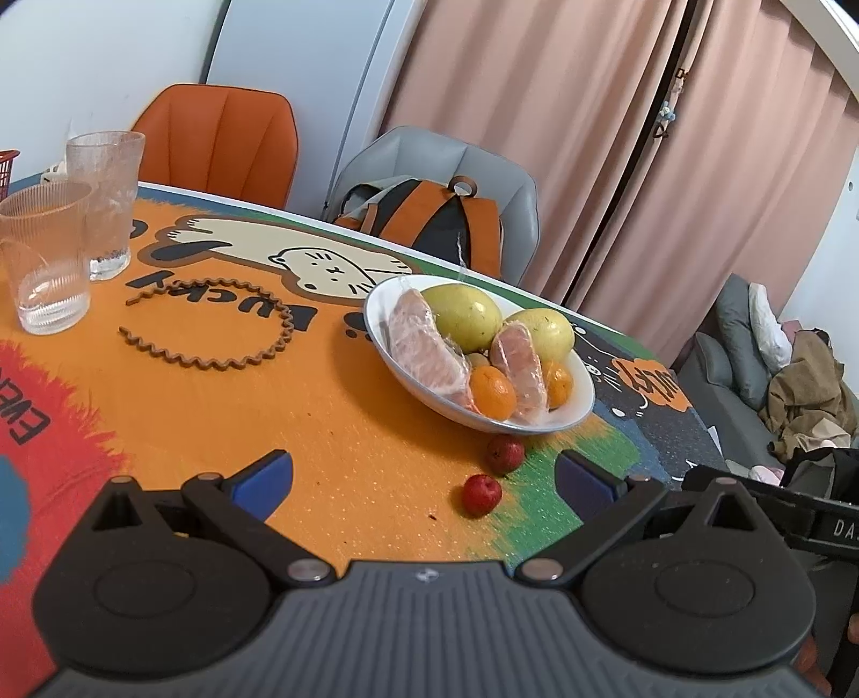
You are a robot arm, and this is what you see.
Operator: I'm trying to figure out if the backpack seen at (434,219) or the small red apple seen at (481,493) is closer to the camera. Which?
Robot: small red apple
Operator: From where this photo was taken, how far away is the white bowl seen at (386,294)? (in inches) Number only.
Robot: 13.4
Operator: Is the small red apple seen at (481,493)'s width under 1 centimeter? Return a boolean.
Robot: false
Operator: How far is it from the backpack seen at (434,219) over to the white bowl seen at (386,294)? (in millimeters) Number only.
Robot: 498
